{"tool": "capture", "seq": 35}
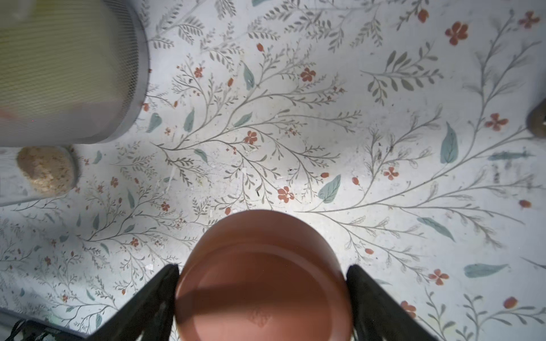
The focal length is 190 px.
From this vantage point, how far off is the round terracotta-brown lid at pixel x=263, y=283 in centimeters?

7.8

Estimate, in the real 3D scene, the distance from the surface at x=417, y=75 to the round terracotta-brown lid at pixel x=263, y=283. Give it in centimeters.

21.7

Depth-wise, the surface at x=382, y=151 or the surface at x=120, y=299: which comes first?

surface at x=382, y=151

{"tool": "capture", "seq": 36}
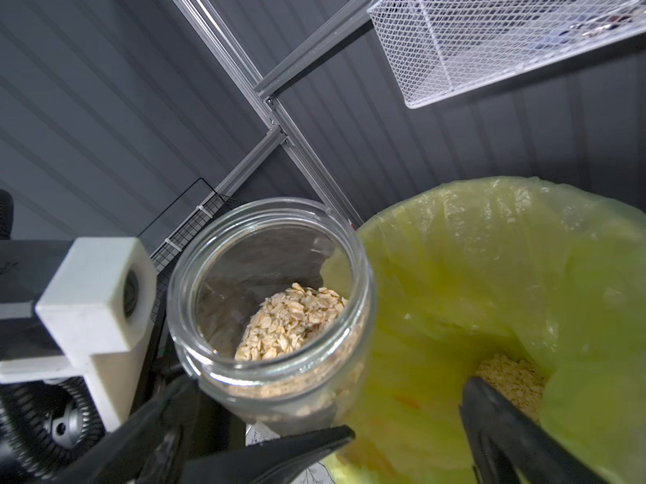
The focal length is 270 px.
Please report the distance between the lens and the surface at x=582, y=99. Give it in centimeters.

30.9

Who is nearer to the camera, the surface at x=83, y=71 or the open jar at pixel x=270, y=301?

open jar at pixel x=270, y=301

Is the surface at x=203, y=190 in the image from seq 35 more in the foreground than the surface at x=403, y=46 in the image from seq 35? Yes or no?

no

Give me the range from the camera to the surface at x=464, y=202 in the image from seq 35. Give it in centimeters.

17.7

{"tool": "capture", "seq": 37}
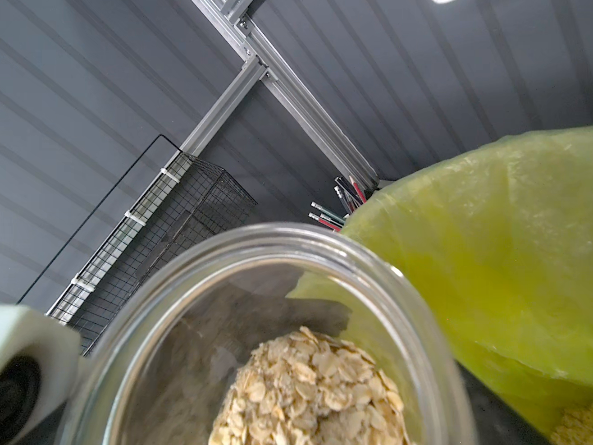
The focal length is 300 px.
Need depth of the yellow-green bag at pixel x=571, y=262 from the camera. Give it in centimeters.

17.7

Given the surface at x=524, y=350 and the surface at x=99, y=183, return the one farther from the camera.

surface at x=99, y=183

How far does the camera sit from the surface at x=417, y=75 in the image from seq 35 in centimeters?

18.0

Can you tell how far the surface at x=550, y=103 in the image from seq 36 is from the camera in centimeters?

33.1

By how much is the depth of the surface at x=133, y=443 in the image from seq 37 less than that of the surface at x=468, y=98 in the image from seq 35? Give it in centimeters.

8.8

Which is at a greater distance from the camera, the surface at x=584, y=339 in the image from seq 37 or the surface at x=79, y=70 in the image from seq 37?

surface at x=79, y=70 in the image from seq 37

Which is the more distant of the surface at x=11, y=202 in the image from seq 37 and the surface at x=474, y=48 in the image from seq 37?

surface at x=11, y=202 in the image from seq 37

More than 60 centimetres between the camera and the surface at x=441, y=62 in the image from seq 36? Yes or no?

no

